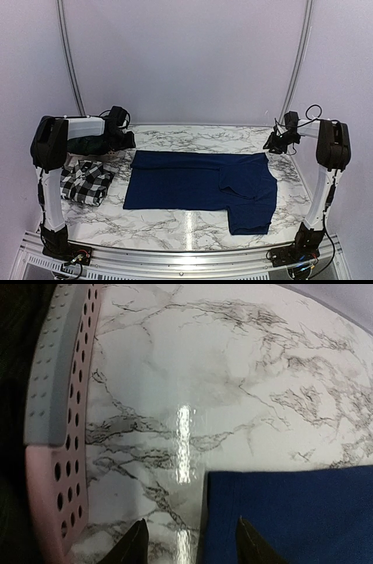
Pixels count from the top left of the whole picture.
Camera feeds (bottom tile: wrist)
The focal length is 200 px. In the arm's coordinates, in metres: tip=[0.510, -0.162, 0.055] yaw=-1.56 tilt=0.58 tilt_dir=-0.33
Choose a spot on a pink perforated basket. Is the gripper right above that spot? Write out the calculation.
Pink perforated basket: at (64, 418)
Going straight down, the gripper lands at: (178, 505)
Offset right in the picture ≈ -0.054 m
Offset up in the picture ≈ 0.054 m
Picture right, in the arm's axes = (cos(yaw), sin(yaw)) = (cos(-1.56), sin(-1.56)) = (0.011, -1.000)
Picture up, in the arm's axes = (-sin(yaw), cos(yaw)) = (1.000, 0.011)
Move = offset right × picture right + offset up × picture up = -0.054 × (0.011, -1.000) + 0.054 × (1.000, 0.011) = (0.053, 0.055) m
New position = tip + move = (0.510, -0.162) + (0.053, 0.055) = (0.563, -0.107) m
Distance to move = √(0.053² + 0.055²) = 0.076 m
Lined up (within 0.02 m)? 0.076 ≥ 0.02, so no
